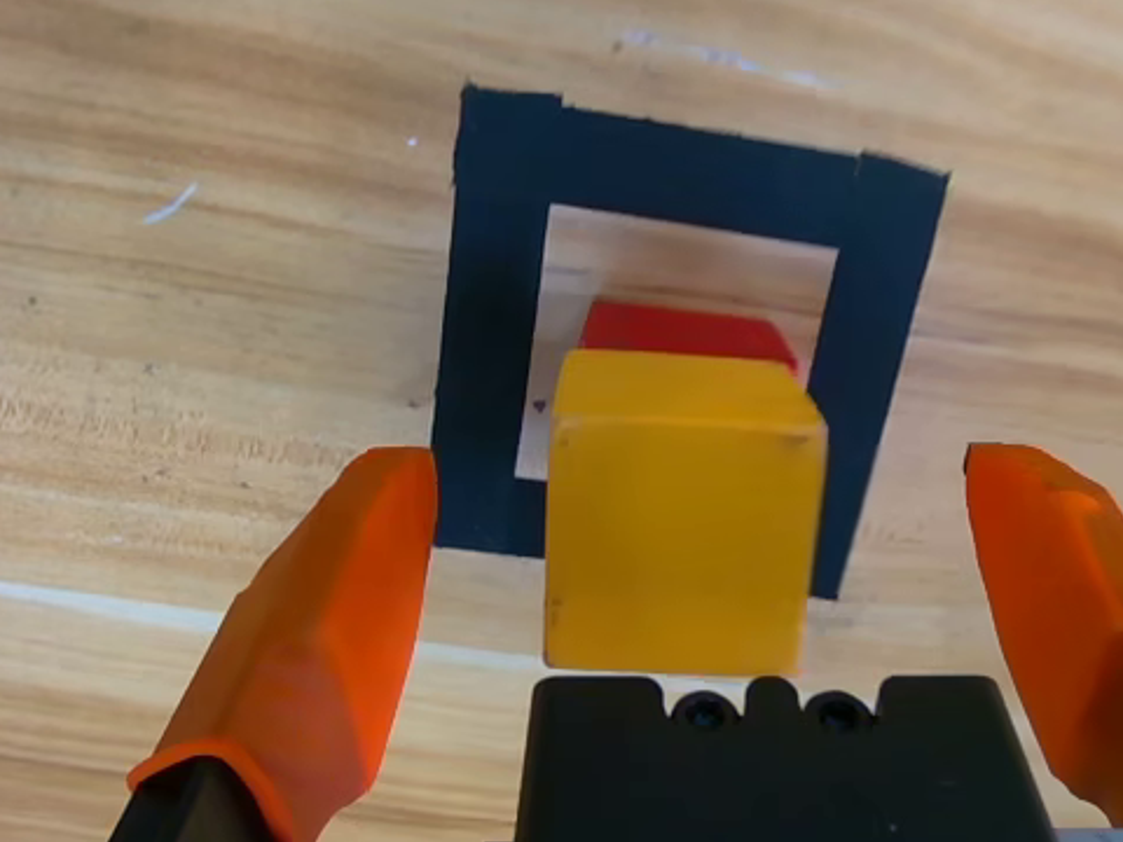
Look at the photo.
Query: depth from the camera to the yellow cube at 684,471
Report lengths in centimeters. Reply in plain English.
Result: The yellow cube at 684,471 lies at roughly 12.8cm from the camera.
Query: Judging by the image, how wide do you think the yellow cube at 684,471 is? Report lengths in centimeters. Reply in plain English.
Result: Side to side, the width of the yellow cube at 684,471 is about 3.8cm.
